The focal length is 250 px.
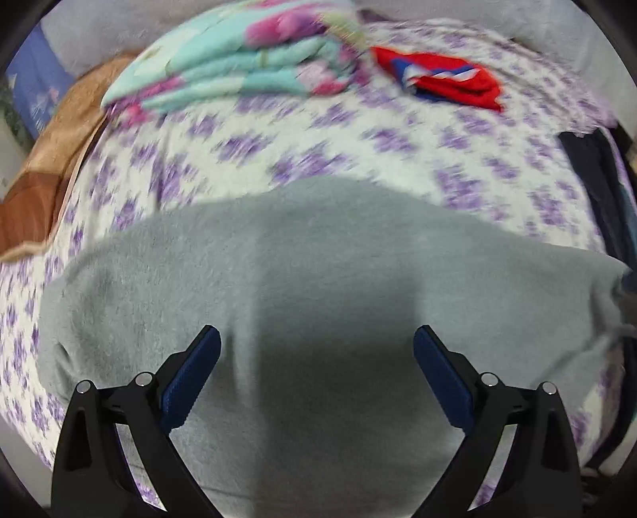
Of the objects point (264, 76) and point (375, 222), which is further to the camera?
point (264, 76)

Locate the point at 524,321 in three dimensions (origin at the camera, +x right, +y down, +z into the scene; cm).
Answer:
(17.6, 5.0, 14.7)

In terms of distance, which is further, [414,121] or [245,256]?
[414,121]

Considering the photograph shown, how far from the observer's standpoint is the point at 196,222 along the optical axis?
156mm

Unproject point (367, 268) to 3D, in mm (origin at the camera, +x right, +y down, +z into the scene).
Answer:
(32, 4, 154)

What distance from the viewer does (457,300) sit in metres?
0.150

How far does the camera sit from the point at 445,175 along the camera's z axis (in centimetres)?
21.7

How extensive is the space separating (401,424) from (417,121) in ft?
1.033

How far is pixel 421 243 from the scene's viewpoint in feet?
0.524

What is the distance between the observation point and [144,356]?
133 mm

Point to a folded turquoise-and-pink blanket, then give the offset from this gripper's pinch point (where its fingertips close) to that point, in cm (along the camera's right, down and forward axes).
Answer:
[239,68], offset (-9.9, -28.5, 10.1)

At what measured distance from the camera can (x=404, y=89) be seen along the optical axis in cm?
27.8

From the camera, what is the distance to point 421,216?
0.165 m

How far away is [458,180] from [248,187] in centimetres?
21.0

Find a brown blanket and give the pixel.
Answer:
(52, 159)

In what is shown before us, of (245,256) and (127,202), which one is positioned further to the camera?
(127,202)

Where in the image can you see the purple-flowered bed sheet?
(358, 159)

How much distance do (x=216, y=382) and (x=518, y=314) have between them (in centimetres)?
23.2

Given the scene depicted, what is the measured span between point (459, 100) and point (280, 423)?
0.439 m

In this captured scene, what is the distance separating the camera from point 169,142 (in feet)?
0.768
